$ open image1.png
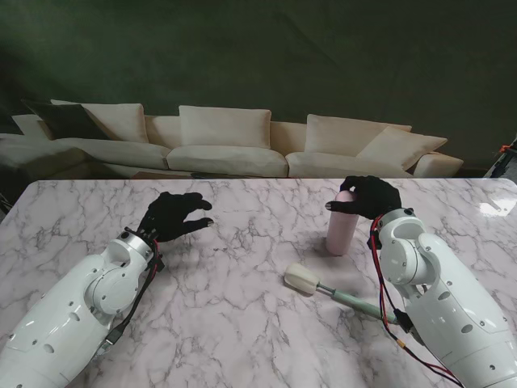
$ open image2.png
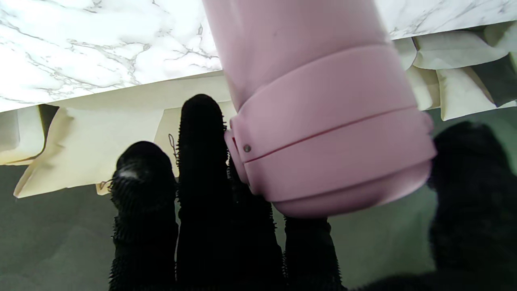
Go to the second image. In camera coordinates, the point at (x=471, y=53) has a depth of 26.1 inches.
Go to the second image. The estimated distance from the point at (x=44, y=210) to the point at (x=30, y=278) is 4.3 inches.
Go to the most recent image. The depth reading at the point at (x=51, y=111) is 15.3 inches.
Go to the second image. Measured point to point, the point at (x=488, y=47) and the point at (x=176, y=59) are 38.2 inches apart.
